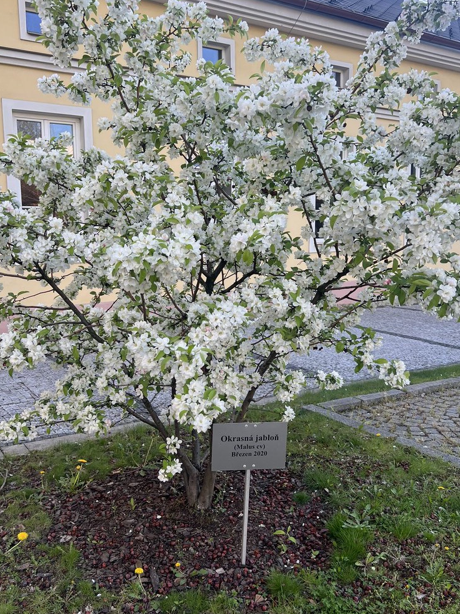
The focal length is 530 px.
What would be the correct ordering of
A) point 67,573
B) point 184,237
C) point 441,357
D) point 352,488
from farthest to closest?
1. point 441,357
2. point 352,488
3. point 67,573
4. point 184,237

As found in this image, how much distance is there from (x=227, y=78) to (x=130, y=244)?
1003 millimetres

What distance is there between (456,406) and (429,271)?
136 inches

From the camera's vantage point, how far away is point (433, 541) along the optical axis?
2.78 meters

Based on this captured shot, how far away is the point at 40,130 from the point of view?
8.06m

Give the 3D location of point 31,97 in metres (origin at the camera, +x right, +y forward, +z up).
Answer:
(-2.95, 7.79, 3.11)

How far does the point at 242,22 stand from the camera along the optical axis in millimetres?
3017

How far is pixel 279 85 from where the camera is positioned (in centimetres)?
208

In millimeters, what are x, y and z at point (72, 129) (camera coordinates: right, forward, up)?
(-2490, 8272, 2796)

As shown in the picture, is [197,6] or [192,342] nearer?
[192,342]

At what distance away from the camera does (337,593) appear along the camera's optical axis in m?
2.42

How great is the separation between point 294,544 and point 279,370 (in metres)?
0.91

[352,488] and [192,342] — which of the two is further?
[352,488]

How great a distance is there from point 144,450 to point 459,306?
2538mm

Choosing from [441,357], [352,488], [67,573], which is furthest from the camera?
[441,357]

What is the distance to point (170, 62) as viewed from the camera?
3.07 metres

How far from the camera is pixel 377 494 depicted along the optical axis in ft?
10.5

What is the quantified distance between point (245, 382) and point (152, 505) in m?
1.19

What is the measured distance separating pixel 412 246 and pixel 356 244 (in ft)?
0.72

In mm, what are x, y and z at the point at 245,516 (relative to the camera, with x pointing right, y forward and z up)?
(72, 2510, -989)

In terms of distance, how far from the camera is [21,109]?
25.3 ft

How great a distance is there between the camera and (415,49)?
11.9 m

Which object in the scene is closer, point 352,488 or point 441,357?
point 352,488
